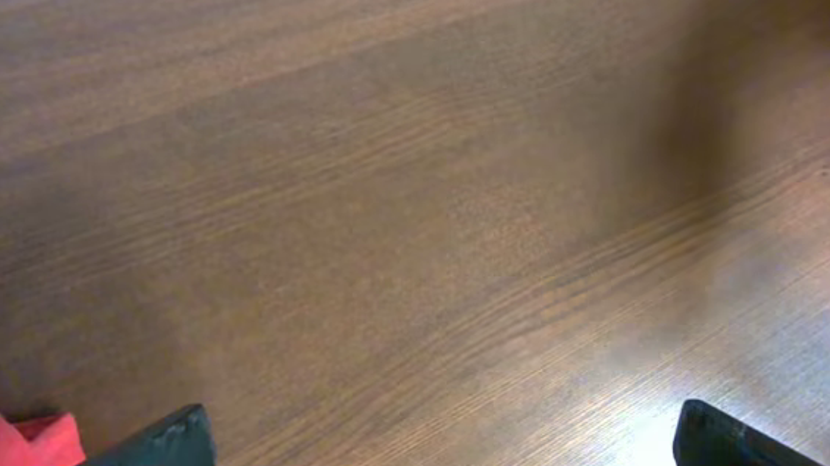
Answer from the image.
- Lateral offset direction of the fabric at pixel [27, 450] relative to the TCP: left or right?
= left
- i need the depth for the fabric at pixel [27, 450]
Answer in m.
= 0.228
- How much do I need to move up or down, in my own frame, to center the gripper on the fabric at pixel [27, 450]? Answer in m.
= down by 0.111
